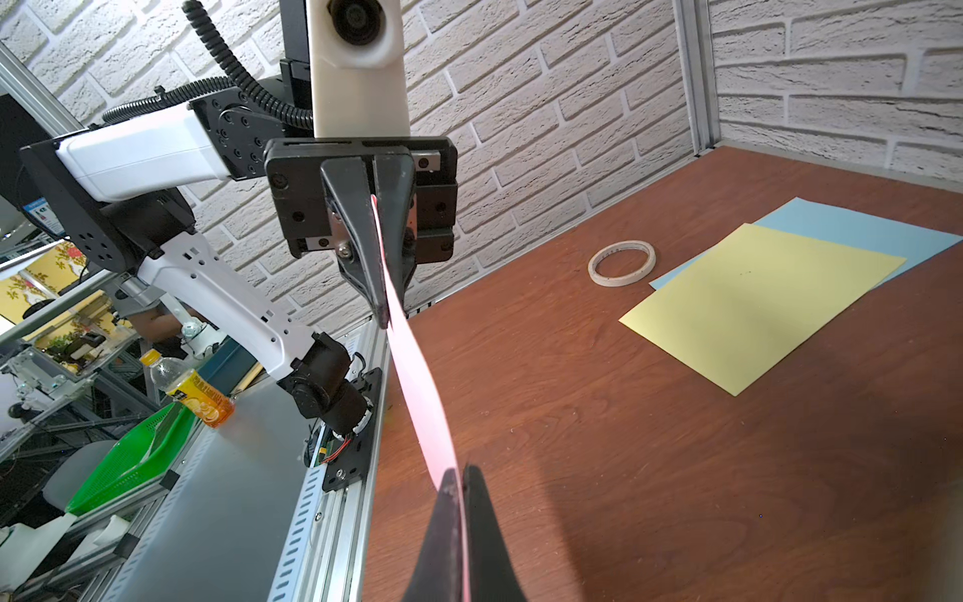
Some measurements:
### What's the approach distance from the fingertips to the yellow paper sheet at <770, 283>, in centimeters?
27.0 centimeters from the fingertips.

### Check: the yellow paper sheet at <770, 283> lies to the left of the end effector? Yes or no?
No.

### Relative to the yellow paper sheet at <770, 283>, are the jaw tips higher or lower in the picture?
In the picture, the jaw tips appear lower than the yellow paper sheet at <770, 283>.

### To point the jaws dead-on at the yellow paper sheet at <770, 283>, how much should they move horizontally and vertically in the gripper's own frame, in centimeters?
Shift 32.6 centimeters right and 6.3 centimeters down.

